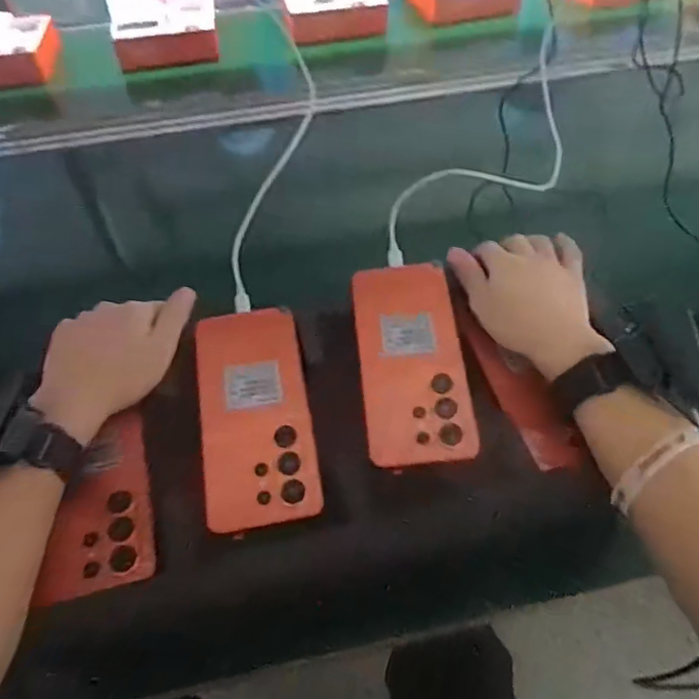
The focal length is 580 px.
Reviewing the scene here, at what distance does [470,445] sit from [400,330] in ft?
0.347

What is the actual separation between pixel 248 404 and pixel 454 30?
1011 millimetres

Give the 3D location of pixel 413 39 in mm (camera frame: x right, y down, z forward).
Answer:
(125, -604, 1119)

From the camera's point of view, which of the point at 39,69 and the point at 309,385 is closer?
the point at 309,385

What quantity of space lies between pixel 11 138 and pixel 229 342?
0.753 m

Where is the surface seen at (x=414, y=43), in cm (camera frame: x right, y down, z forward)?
(12.6, -59.5, 111.8)

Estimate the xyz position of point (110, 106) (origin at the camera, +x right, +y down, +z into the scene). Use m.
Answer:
(-0.524, -0.533, 1.259)

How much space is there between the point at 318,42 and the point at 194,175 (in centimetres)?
76.4

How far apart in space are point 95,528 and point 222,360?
0.142 meters

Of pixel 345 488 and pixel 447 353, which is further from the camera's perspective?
pixel 447 353

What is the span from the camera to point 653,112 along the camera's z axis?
1.039 m

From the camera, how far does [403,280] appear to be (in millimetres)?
470

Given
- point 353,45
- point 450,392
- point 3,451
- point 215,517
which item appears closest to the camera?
point 3,451

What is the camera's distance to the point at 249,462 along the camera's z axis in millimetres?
394

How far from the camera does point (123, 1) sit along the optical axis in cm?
111.0

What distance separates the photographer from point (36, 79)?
3.786ft

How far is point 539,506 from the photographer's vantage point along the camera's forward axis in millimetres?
423

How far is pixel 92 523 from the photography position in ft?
1.232

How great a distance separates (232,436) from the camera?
0.405 meters

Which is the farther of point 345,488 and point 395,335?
point 395,335

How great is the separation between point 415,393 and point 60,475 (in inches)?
9.50

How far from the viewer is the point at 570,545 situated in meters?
0.436

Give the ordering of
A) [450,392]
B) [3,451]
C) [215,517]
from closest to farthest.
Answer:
1. [3,451]
2. [215,517]
3. [450,392]
